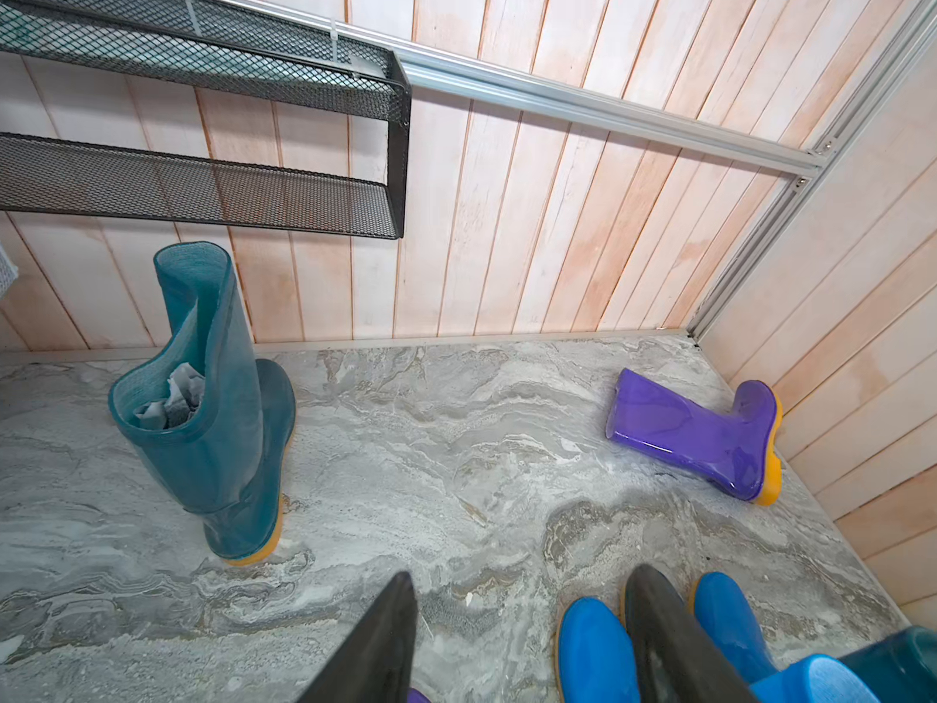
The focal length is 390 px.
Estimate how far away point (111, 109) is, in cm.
36.7
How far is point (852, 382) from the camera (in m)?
0.682
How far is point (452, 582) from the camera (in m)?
0.438
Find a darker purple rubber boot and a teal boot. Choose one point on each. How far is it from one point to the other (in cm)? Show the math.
Darker purple rubber boot: at (718, 445), depth: about 63.0 cm
Teal boot: at (215, 460), depth: about 25.3 cm
Gap across the image: about 51.6 cm
Depth gap = 63.0 - 25.3 = 37.7 cm
Distance = sqrt(gap across the image^2 + depth gap^2) = sqrt(51.6^2 + 37.7^2) = 63.9 cm
